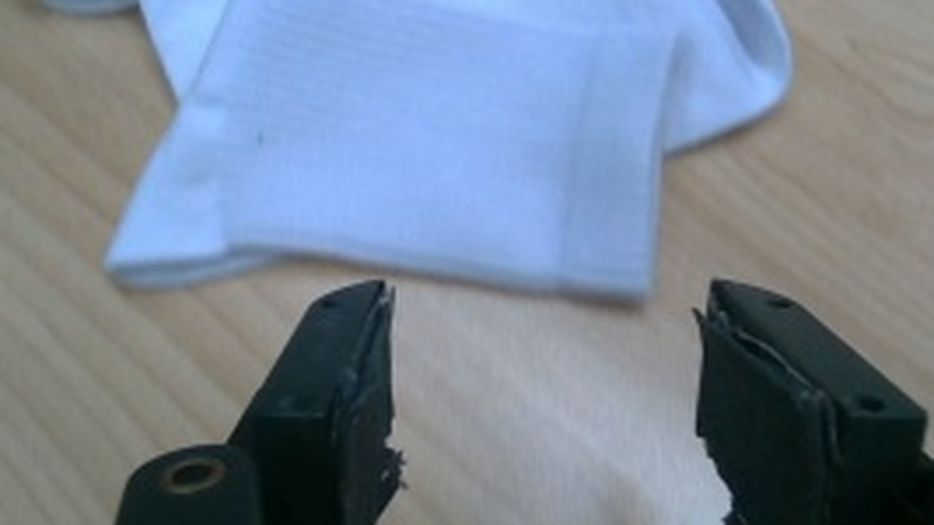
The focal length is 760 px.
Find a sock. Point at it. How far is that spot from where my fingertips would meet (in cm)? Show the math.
Where the fingertips would meet: pixel (541, 341), depth ≈ 11.2 cm
Sock: pixel (428, 120), depth ≈ 19.3 cm
Forward = object depth - fingertip depth = 19.3 - 11.2 = 8.1 cm
Right of the fingertips ≈ -2.2 cm
Down from the fingertips ≈ -5.1 cm
Total distance = √(forward² + right² + down²) = √(8.1² + (-2.2)² + (-5.1)²) = 9.8 cm
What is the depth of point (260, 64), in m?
0.185
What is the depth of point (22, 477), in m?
0.167
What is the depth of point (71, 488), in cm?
16.5
